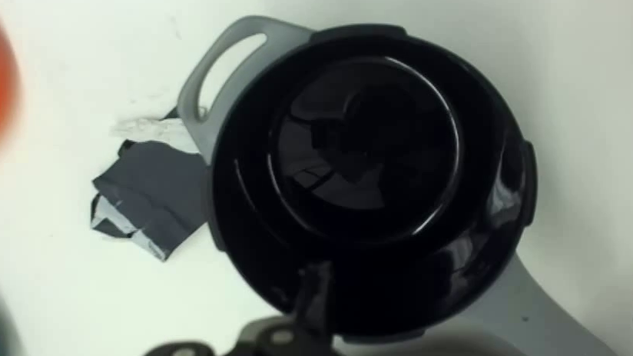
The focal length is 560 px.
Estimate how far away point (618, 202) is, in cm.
28.6
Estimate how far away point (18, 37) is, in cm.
25.5
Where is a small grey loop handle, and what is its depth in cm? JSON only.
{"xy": [285, 35], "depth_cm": 25.2}
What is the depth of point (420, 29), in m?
0.260
